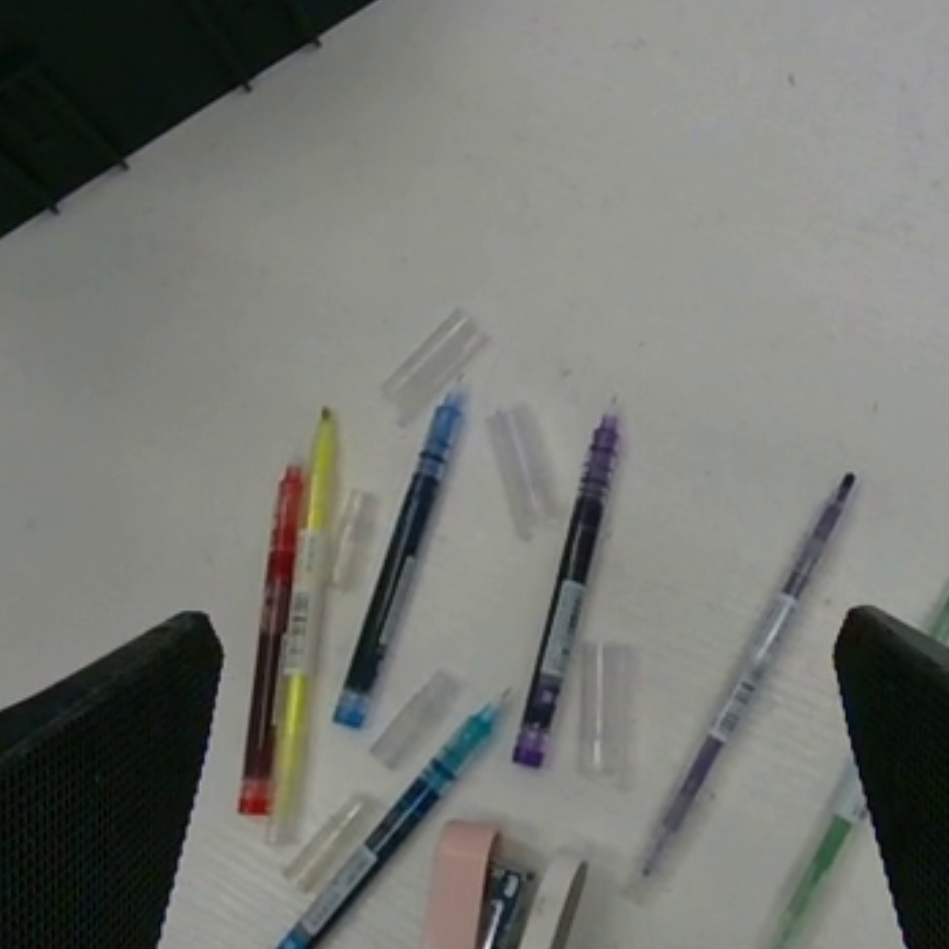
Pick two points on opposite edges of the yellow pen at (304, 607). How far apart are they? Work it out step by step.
True span ≈ 14.4 cm
Edges: (280, 842), (326, 411)
Span in the image = √((326 - 280)² + (842 - 411)²) = 433 px
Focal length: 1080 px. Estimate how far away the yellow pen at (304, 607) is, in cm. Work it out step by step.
Distance = focal length × true span / span in the image = 1080 × 14.4 / 433 = 35.9 cm
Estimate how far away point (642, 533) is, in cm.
34.7
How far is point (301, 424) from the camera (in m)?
0.38
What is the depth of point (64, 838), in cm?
10.3
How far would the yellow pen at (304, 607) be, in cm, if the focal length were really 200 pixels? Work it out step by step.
Distance = focal length × true span / span in the image = 200 × 14.4 / 433 = 6.7 cm
